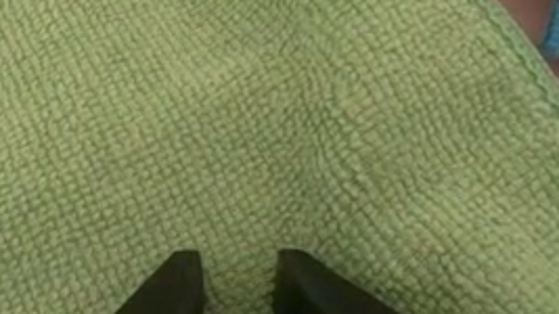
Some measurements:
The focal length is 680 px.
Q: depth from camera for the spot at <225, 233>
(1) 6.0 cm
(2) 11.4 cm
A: 2
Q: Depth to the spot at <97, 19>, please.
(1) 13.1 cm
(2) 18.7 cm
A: 1
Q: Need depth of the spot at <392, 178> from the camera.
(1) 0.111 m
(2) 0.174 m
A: 1
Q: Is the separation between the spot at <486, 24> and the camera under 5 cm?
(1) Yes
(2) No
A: 2
